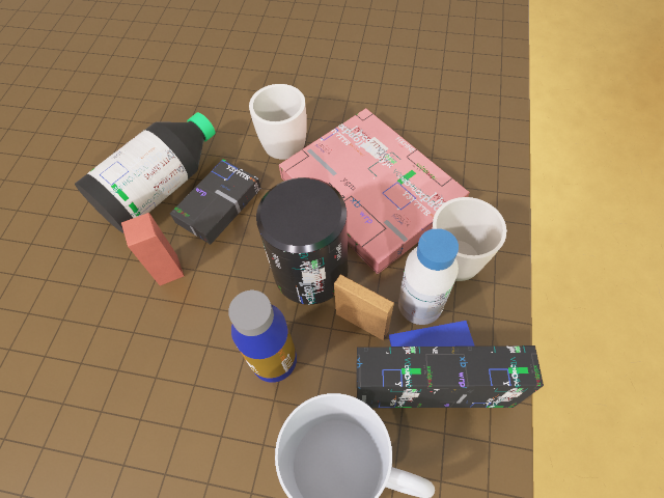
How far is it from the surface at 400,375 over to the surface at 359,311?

Approx. 81 mm.

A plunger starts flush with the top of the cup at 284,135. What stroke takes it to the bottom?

Approx. 60 mm.

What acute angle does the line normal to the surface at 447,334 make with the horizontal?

Approx. 90°.

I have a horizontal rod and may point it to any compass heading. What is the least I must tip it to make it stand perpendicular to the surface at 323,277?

Approx. 0°.

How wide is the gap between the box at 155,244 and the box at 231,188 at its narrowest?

Approx. 28 mm.

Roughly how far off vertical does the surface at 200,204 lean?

Approx. 90°.

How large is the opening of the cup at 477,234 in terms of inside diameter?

Approx. 59 mm.

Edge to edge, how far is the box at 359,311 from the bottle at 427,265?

Approx. 21 mm.

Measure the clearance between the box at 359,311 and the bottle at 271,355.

Approx. 50 mm.

